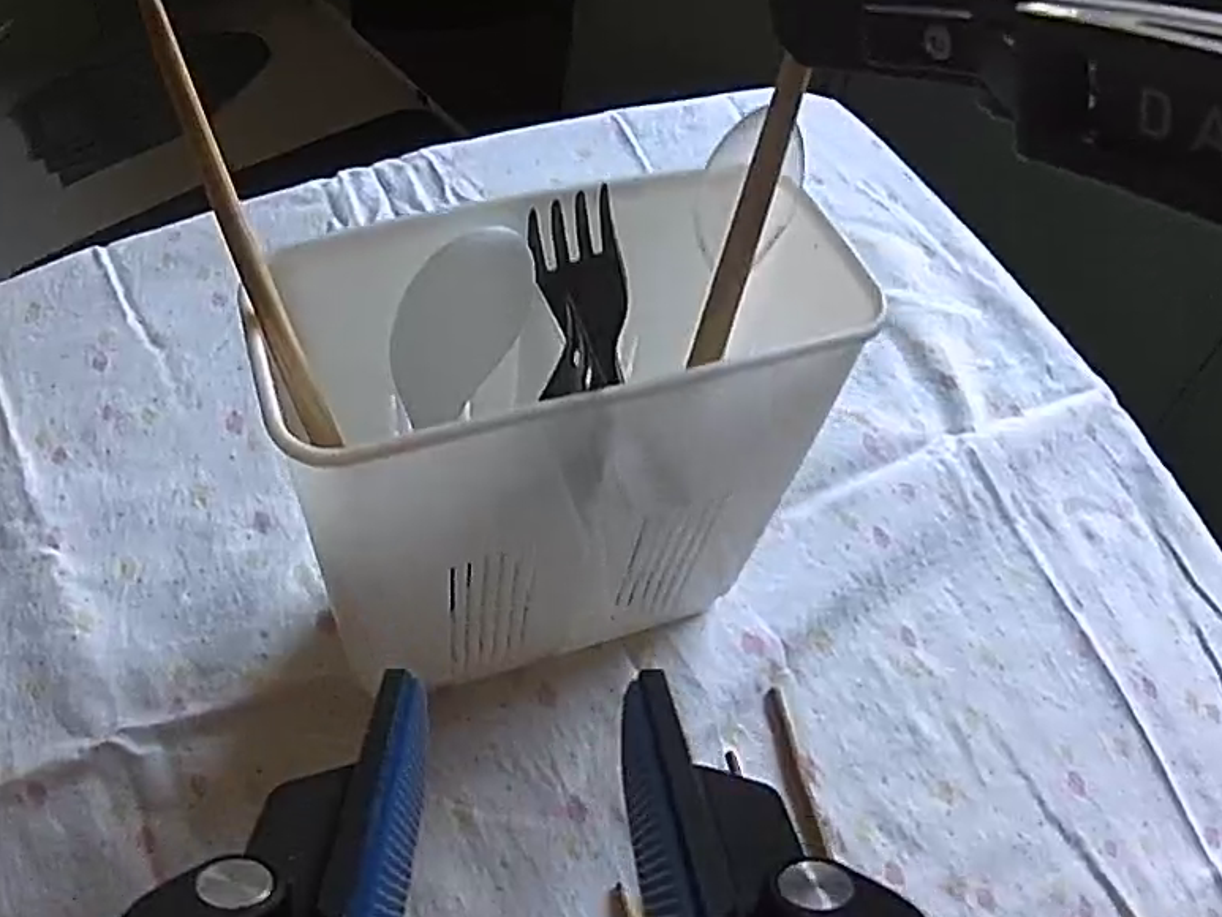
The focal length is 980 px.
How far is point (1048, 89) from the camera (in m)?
0.094
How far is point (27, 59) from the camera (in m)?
1.556
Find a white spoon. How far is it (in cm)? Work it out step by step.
Position in the image: (462, 310)
Opposite edges: (400, 401), (518, 235)
Size in pixels = sqrt((518 - 400)**2 + (401 - 235)**2) = 204 px
Real size ~ 5.3 cm
Depth = focal length * real size / size in pixels = 980 * 5.3 / 204 = 25.5 cm
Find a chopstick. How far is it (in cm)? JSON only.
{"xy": [286, 353], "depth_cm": 20.7}
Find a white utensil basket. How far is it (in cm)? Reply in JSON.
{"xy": [524, 532], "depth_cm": 23.9}
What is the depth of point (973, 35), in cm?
11.9
